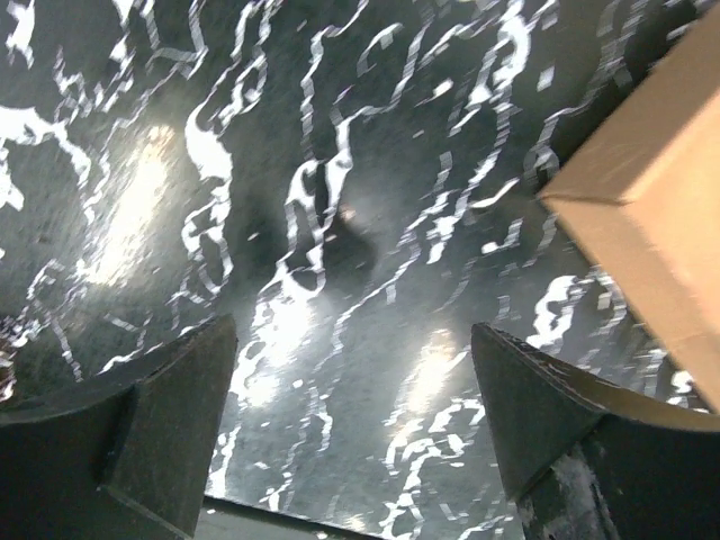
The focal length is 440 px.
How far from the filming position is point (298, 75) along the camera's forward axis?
20.9 cm

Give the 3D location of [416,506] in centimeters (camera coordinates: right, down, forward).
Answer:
(3.6, 15.1, 28.3)

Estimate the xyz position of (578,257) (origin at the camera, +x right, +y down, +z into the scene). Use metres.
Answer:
(0.132, -0.010, 0.266)

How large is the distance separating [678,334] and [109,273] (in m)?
0.317

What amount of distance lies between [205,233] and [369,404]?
5.26 inches

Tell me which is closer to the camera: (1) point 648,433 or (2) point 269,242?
(1) point 648,433

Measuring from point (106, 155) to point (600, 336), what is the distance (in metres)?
0.301

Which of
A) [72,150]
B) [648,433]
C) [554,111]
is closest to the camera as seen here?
[648,433]

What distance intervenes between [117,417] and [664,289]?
0.832 feet

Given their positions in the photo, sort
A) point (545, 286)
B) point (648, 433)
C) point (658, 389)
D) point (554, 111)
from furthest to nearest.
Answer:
point (658, 389)
point (545, 286)
point (554, 111)
point (648, 433)

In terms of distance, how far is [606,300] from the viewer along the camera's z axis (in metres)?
0.278

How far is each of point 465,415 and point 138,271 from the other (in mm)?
205

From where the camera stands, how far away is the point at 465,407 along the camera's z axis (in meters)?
0.273

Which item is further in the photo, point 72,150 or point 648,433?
point 72,150

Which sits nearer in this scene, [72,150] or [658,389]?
[72,150]

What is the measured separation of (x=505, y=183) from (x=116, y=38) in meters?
0.203

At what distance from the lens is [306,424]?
0.252 metres

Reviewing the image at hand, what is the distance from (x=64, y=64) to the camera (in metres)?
0.188

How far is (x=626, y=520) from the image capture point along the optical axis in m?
0.066

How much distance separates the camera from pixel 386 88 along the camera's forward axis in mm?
219

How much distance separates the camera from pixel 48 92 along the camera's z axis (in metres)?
0.189

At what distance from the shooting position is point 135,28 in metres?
0.190

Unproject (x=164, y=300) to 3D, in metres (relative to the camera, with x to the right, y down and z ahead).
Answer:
(-0.099, 0.013, 0.219)
